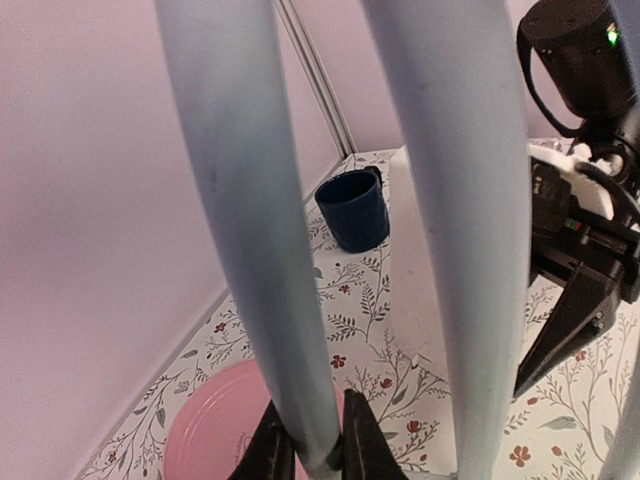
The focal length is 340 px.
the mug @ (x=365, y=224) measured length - 11.4 centimetres
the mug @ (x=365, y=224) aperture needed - 8.1 centimetres
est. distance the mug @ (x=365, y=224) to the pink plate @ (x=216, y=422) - 29.9 centimetres
